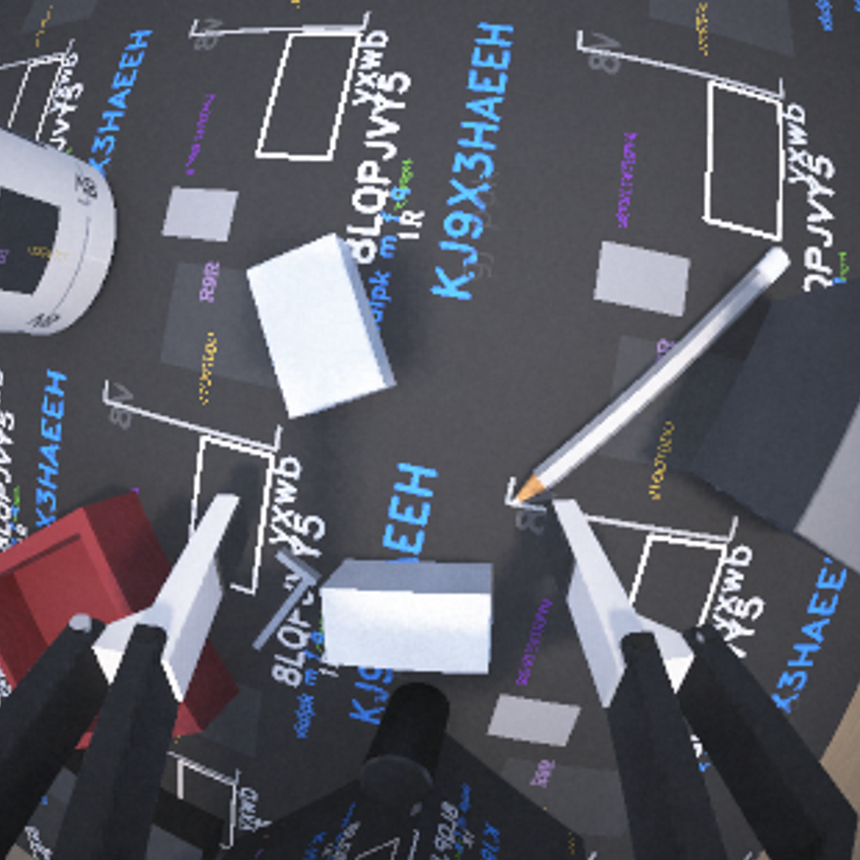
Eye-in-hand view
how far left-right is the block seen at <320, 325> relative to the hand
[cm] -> About 2.2 cm left, I think.
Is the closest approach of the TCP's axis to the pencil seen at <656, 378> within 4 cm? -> No
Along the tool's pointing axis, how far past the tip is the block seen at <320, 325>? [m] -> 0.029 m along the approach axis.
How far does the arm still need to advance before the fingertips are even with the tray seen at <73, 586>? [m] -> It's 0.028 m.
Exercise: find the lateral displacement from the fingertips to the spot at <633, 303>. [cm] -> It comes to 7.2 cm right.
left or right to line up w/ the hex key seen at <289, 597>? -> For the hex key seen at <289, 597>, it's left.
